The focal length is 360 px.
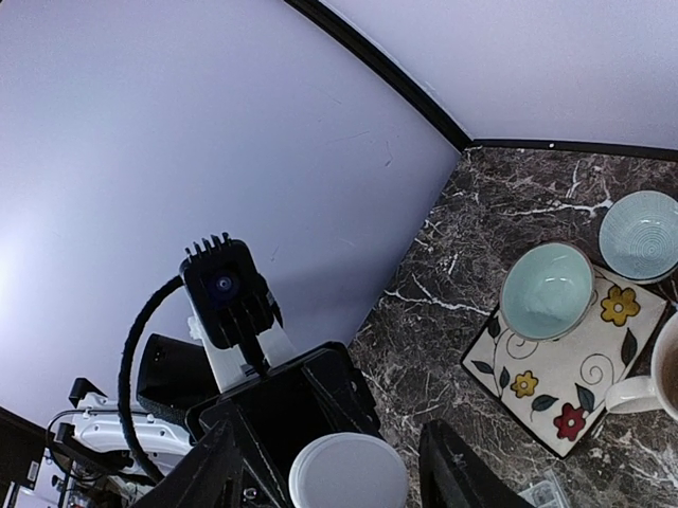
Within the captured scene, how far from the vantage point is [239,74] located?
1.854 feet

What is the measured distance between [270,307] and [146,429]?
243 millimetres

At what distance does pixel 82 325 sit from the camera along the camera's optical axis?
0.555 meters

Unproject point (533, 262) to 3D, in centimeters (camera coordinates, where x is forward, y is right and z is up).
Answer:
(39.2, 24.7, -1.0)

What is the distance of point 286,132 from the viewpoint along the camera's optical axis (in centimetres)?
62.1

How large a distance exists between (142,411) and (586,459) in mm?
469

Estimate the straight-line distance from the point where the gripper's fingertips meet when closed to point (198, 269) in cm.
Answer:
10.4

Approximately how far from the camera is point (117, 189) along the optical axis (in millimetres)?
534

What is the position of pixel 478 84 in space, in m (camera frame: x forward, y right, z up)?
(0.541, 0.256, 0.293)

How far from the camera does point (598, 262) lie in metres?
0.358

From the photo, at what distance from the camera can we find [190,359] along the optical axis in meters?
0.248

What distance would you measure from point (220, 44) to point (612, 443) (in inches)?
31.10

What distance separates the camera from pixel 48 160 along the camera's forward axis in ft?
1.554

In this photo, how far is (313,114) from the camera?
63.0 cm

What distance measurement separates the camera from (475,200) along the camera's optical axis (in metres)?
0.617

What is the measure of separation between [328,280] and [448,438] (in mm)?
637

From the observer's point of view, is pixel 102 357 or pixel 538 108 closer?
pixel 538 108

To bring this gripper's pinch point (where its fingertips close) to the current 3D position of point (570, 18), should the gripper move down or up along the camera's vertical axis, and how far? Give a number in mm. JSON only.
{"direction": "up", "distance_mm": 329}

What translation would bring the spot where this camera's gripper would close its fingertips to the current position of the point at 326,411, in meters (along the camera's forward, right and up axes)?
(0.070, -0.001, -0.023)

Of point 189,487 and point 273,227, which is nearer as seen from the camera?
point 189,487

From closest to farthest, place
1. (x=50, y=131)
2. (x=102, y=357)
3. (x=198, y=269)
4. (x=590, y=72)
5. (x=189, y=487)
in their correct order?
(x=189, y=487)
(x=198, y=269)
(x=590, y=72)
(x=50, y=131)
(x=102, y=357)

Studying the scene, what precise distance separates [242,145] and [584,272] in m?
0.548

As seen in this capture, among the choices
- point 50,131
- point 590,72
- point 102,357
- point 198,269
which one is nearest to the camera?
point 198,269

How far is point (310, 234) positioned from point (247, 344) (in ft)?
1.656

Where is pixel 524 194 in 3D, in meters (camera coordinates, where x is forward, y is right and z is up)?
(0.525, 0.317, 0.098)

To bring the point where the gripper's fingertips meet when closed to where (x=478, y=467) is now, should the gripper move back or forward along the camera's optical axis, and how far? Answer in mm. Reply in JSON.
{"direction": "back", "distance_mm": 28}

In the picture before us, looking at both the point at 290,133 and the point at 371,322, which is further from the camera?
the point at 371,322
